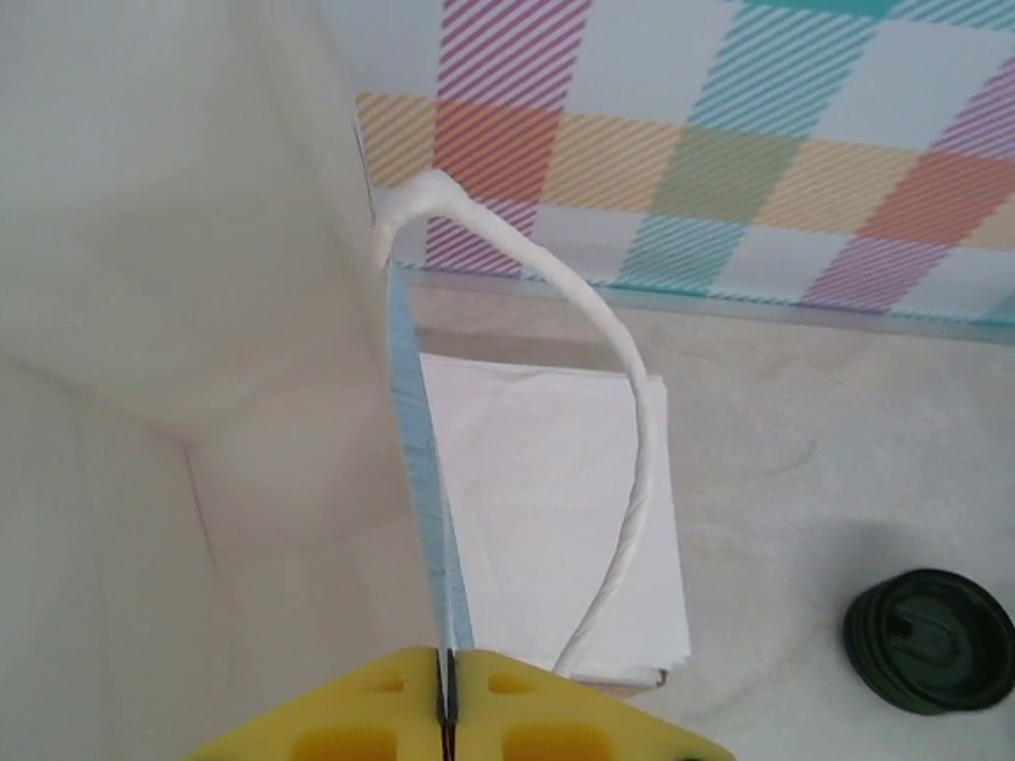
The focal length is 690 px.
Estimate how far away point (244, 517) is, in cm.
31.8
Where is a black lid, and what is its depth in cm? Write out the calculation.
Location: (929, 638)
Edge pixels: (930, 569), (930, 712)
Apparent span = 712 - 569 = 143 px
Physical span ~ 9.0 cm
Distance from the camera = focal length * physical span / apparent span = 690 * 9.0 / 143 = 43.4 cm
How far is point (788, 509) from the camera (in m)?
0.54
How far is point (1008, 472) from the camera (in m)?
0.57
